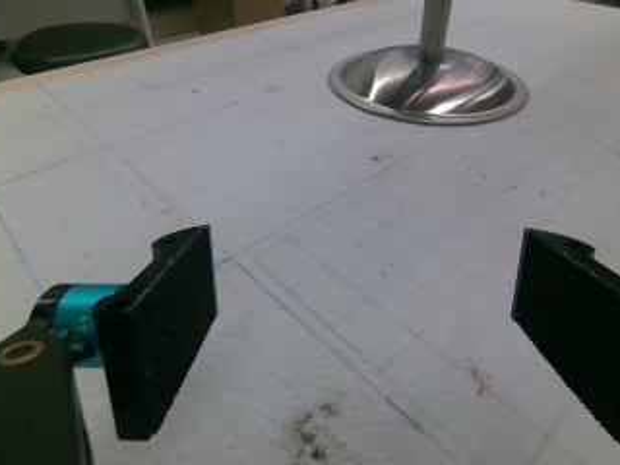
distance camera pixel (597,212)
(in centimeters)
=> 20.2 centimeters
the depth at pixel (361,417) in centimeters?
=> 12.6 centimeters
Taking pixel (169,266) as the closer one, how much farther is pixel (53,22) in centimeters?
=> 154.2 centimeters
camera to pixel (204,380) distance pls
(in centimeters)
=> 13.6 centimeters
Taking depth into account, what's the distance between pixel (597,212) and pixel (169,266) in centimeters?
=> 20.8 centimeters
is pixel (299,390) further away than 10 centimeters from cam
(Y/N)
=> Y
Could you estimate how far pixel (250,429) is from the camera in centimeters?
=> 12.4 centimeters
